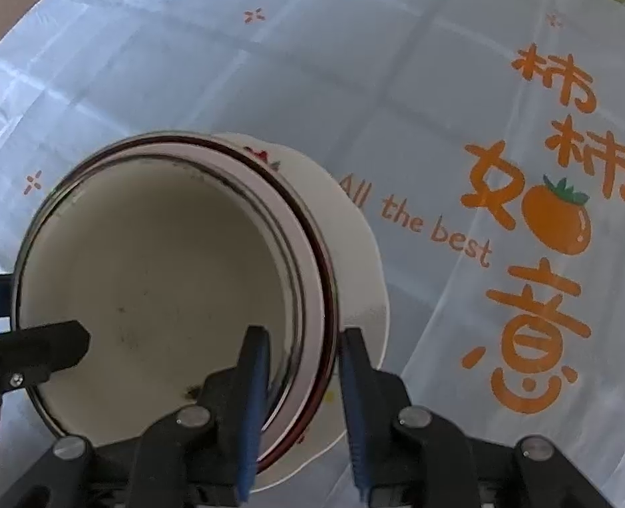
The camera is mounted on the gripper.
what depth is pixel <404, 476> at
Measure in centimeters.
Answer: 6.8 cm
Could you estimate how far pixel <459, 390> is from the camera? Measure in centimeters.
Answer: 20.8 cm
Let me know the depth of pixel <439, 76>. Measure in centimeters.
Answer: 26.9 cm
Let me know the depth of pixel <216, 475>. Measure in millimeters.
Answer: 68 mm
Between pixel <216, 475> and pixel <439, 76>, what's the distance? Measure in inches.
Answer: 11.3 in
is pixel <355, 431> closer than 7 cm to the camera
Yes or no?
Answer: No
